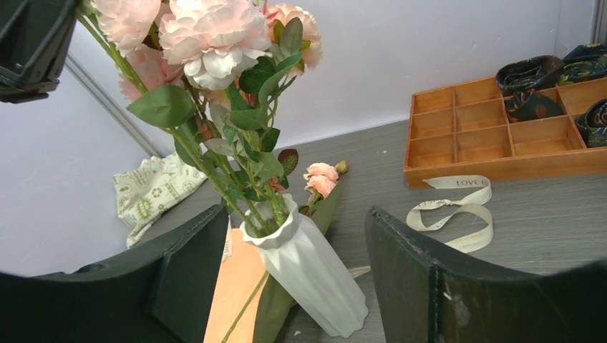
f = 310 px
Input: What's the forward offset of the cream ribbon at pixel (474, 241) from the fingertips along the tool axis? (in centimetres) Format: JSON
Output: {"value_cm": 13.4}
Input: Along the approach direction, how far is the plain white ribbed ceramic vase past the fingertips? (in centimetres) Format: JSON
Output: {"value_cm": 6.2}
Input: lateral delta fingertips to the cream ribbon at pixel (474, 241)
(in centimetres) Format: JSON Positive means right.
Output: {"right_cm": 26.2}
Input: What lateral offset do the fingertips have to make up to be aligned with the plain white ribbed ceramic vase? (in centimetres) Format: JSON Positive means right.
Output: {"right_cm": 0.6}
